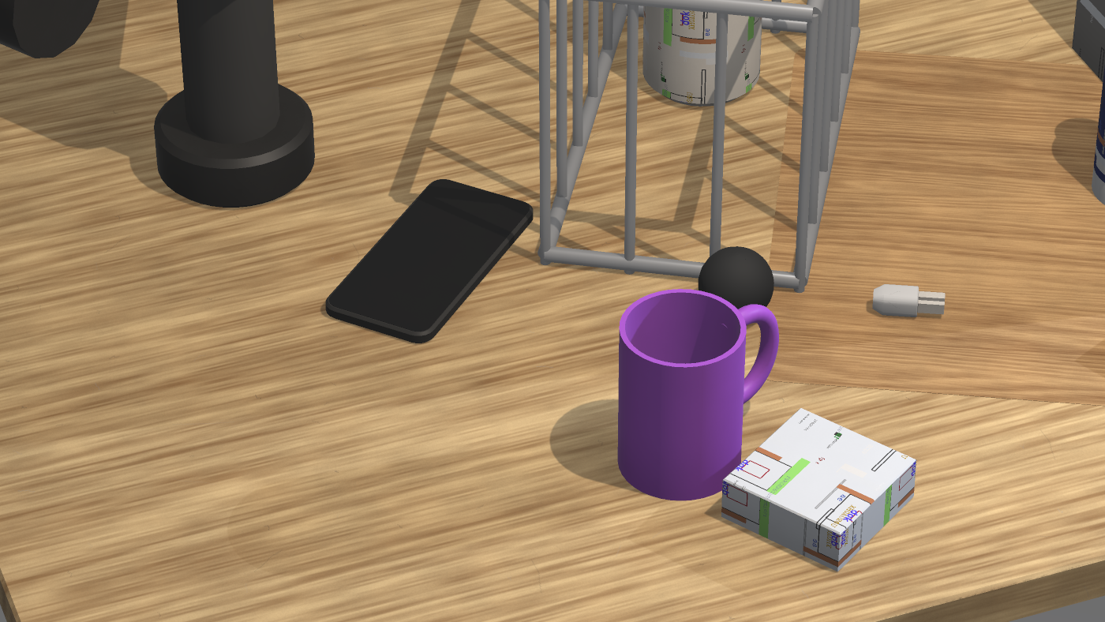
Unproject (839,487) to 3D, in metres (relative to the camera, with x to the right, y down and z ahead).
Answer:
(0.150, 0.092, 1.854)

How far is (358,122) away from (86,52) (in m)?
0.19

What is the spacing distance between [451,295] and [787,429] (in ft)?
0.76

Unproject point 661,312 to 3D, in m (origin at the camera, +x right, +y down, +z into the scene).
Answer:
(0.058, 0.001, 1.888)

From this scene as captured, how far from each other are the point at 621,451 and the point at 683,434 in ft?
0.16

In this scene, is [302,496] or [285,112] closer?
[302,496]

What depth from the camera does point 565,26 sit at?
2.01 meters

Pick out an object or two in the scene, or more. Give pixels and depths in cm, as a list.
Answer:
- plug (906, 301): 200.3 cm
- mug (687, 390): 184.1 cm

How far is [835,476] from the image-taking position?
186.1cm

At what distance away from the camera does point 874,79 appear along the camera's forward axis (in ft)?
7.23

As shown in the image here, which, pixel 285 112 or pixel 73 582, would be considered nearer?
pixel 73 582

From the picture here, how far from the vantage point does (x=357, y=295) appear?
2.02 meters

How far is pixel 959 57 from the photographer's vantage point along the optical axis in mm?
2222

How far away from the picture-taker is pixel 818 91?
2008mm

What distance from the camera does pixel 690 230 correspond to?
2078 mm

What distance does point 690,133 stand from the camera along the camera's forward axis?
2157mm

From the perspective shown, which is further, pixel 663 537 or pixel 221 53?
pixel 221 53

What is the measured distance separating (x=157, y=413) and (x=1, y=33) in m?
0.23
